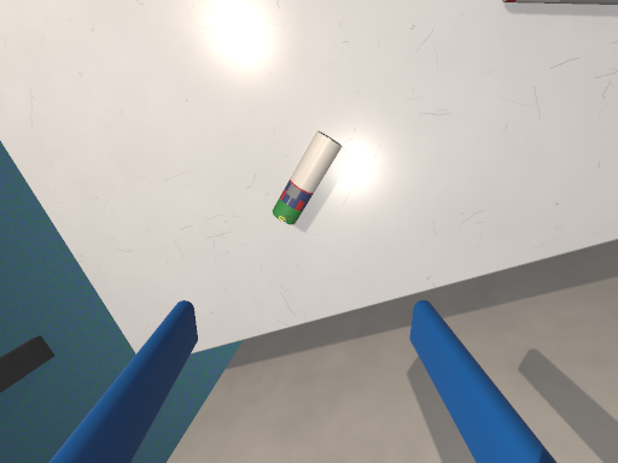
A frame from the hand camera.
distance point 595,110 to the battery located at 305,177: 19cm
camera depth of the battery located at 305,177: 20cm
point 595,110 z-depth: 18cm
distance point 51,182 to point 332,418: 36cm
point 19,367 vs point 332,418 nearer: point 332,418
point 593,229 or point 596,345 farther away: point 596,345
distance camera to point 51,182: 27cm
